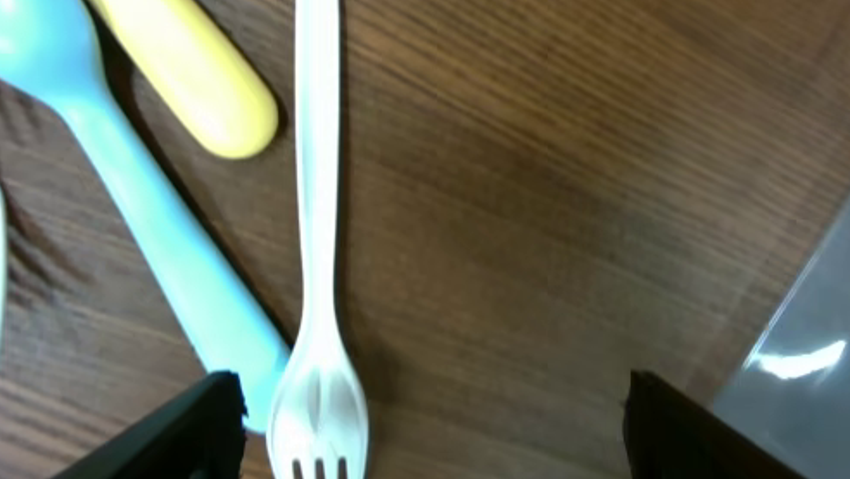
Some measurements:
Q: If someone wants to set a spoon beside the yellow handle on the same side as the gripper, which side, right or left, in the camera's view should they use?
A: right
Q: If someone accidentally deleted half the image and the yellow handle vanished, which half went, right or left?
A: left
